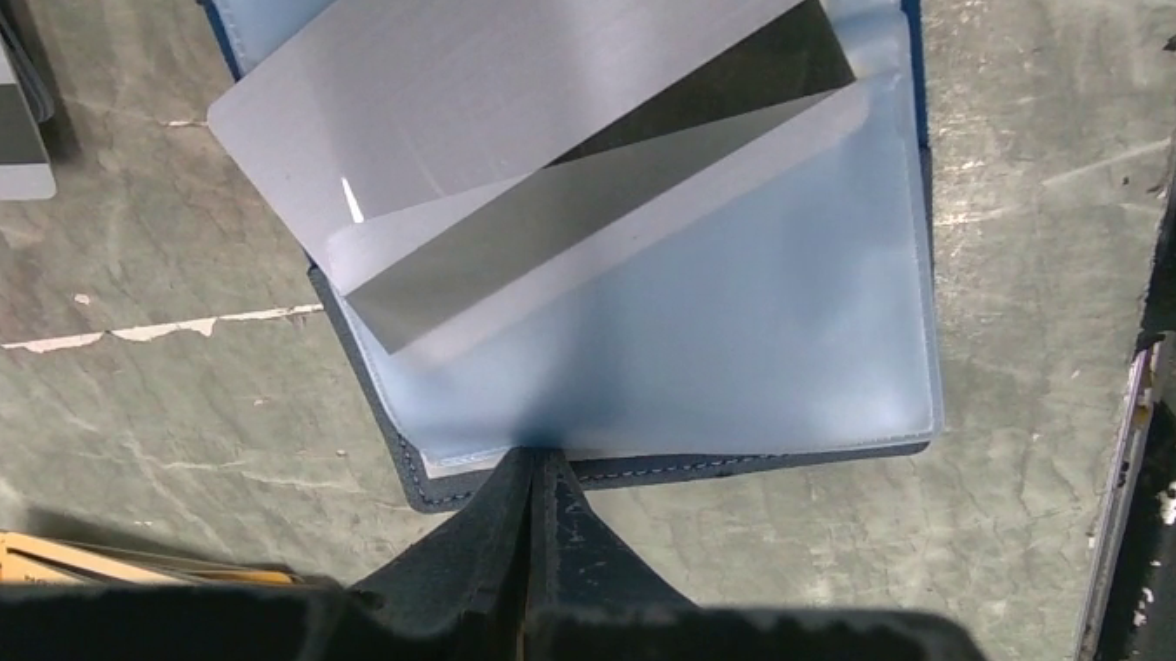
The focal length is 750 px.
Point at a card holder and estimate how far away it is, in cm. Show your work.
Location: (738, 355)
Edges: (293, 233), (925, 195)
Size in pixels = √((925 − 293)² + (233 − 195)²) = 633 px
Real size ≈ 10.0 cm
Depth = focal length × real size ÷ size in pixels = 750 × 10.0 ÷ 633 = 11.8 cm
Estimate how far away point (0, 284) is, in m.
0.15
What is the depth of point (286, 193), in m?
0.12
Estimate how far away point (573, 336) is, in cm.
12.8
